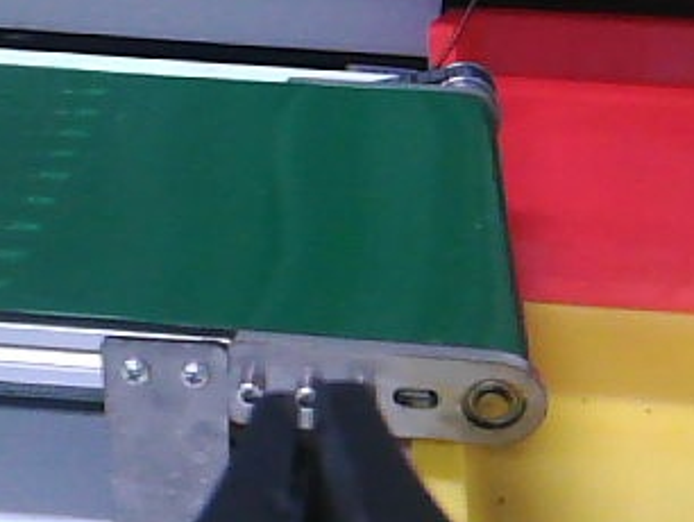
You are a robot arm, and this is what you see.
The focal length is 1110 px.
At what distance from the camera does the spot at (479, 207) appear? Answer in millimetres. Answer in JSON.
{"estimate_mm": 349}

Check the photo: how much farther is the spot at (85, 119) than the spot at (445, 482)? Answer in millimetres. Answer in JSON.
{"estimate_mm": 77}

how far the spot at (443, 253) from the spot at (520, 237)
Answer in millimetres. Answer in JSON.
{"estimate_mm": 138}

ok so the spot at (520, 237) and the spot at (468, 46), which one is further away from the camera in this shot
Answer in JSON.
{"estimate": "spot at (468, 46)"}

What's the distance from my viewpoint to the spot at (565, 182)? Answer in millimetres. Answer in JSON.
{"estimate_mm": 497}

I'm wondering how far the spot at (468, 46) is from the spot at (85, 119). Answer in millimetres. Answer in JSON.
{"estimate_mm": 248}

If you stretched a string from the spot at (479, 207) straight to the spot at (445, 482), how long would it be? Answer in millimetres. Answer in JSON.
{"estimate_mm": 88}

